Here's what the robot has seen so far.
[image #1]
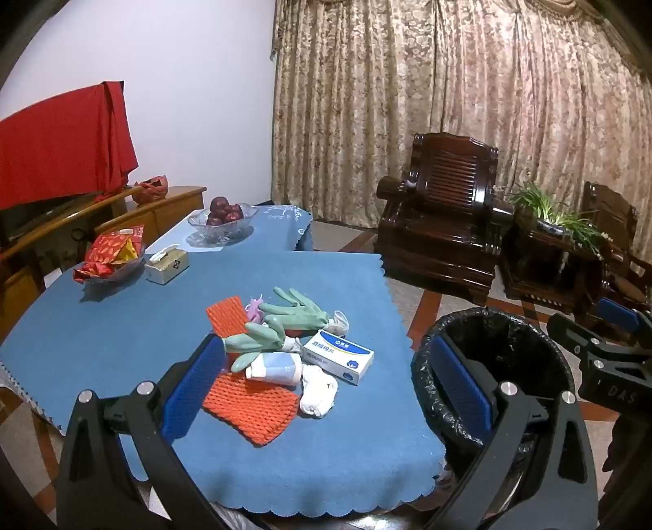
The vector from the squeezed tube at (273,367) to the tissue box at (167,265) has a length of 47.6 cm.
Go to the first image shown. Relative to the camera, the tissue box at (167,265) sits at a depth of 58.8 cm.
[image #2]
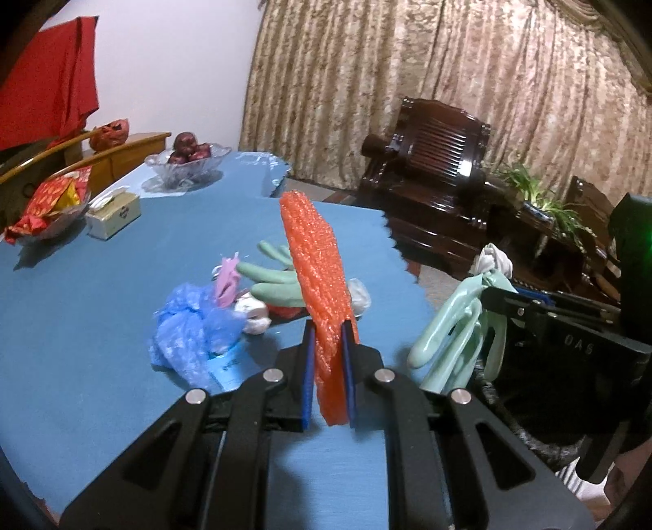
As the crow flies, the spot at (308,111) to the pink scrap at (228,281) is 221.7 cm.
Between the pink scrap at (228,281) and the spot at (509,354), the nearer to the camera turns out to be the pink scrap at (228,281).
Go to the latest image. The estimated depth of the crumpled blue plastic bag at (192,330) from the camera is 21.0 cm.
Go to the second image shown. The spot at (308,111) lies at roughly 197.2 cm from the camera.
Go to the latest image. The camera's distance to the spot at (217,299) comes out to 27.1 cm.
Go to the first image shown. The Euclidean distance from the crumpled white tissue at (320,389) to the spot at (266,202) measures 270.6 cm.
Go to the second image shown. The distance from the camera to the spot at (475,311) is 16.2 cm.
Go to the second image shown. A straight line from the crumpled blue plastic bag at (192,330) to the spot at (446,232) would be 135.4 cm long.
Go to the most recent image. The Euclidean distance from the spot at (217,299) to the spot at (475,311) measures 26.3 cm.
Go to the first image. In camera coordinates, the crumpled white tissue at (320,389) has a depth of 32.0 cm.
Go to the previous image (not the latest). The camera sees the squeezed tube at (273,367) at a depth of 32.0 cm.
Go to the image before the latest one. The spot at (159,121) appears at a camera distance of 131.6 cm.
